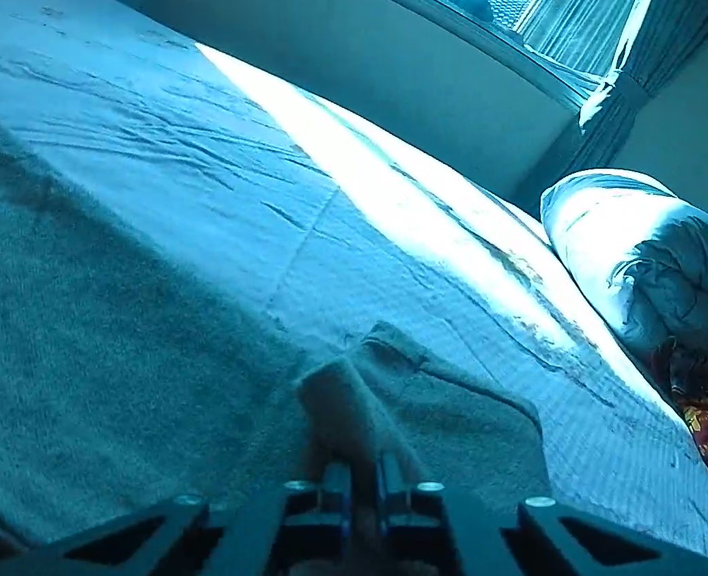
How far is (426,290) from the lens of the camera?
41.9 cm

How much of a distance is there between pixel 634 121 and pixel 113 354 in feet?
5.951

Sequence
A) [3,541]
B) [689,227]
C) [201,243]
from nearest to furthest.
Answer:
[3,541] → [201,243] → [689,227]

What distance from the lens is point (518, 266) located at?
68.1 cm

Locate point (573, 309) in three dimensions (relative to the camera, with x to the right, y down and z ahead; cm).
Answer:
(30.8, 2.6, 67.1)

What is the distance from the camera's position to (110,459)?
0.148 metres

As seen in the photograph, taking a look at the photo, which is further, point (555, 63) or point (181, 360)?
point (555, 63)

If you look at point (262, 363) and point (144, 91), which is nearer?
point (262, 363)

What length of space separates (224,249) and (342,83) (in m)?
1.468

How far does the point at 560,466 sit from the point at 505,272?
0.355 meters

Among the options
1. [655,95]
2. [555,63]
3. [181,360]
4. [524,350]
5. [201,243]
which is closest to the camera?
[181,360]

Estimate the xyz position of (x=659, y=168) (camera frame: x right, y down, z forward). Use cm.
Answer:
(108.8, -46.0, 156.6)

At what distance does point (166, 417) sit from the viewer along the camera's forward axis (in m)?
0.176

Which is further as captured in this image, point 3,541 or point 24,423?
point 24,423

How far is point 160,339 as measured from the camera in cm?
20.6

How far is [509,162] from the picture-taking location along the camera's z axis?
1.715 m

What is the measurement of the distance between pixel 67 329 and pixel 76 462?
0.065 m

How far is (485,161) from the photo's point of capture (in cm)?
171.7

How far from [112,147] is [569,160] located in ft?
5.133

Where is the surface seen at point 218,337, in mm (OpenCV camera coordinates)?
(-61, 22, 222)

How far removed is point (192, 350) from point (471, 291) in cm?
32.8

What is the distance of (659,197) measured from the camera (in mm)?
762

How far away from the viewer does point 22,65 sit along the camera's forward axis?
1.418 feet
